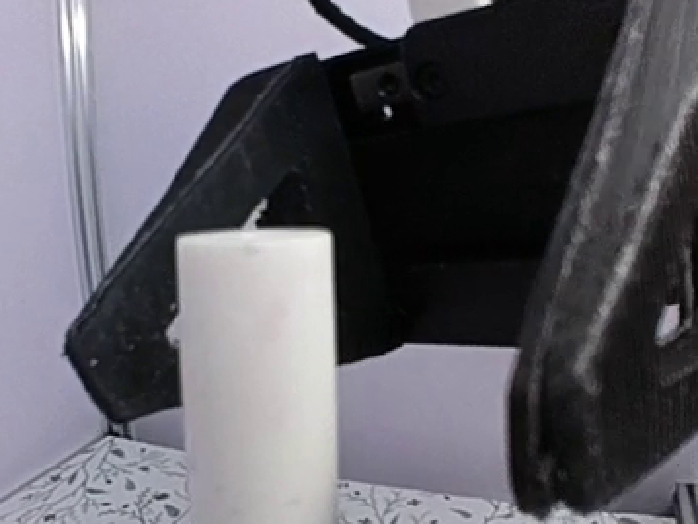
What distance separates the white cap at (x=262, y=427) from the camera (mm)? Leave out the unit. 58
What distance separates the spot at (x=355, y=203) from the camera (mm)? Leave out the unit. 140
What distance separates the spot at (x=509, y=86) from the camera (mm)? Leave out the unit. 117
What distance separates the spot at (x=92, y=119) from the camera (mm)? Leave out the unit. 811
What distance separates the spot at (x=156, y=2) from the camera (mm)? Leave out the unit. 752
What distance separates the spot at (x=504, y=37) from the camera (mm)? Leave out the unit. 113
